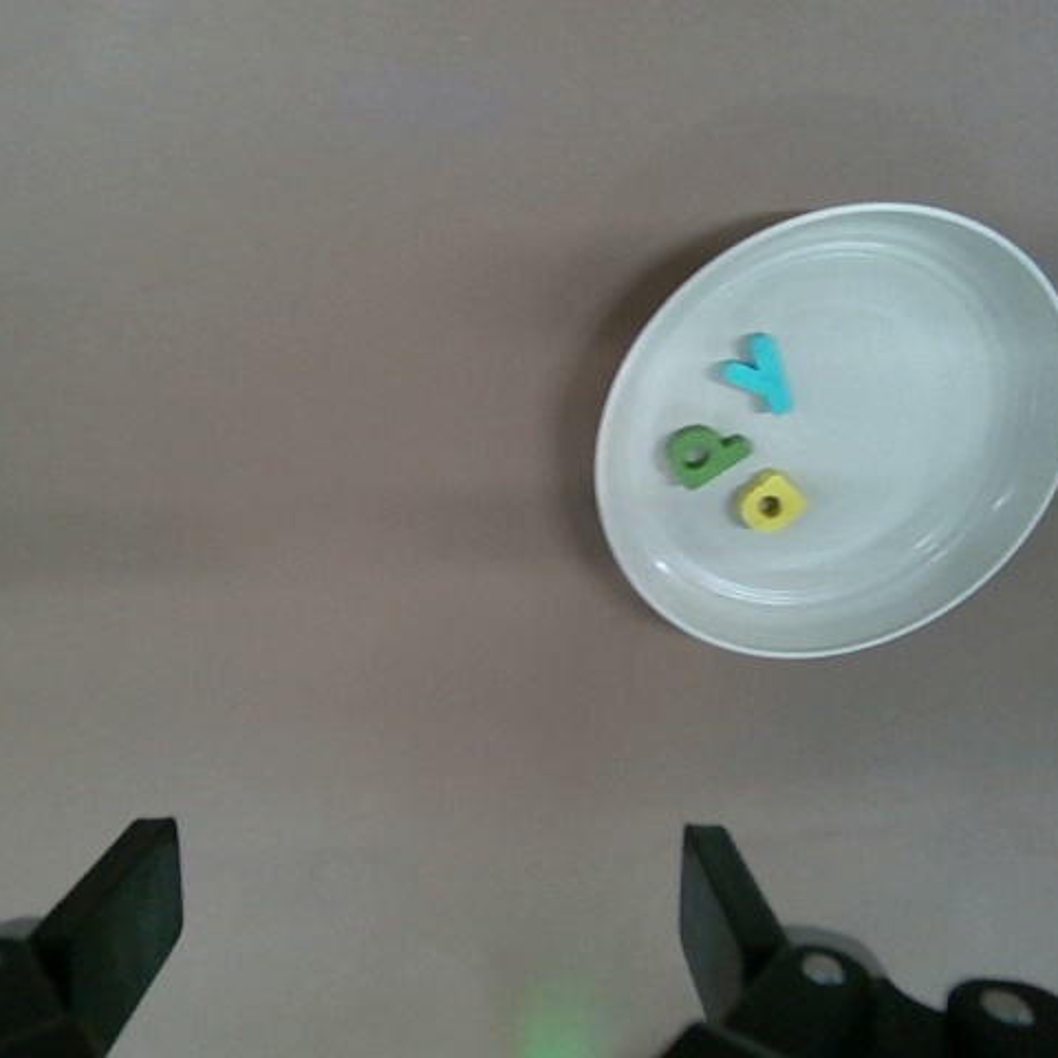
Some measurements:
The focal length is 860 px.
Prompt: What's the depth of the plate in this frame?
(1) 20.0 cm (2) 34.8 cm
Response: 2

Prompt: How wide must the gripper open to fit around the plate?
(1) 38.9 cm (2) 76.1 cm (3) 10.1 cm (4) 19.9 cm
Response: 4

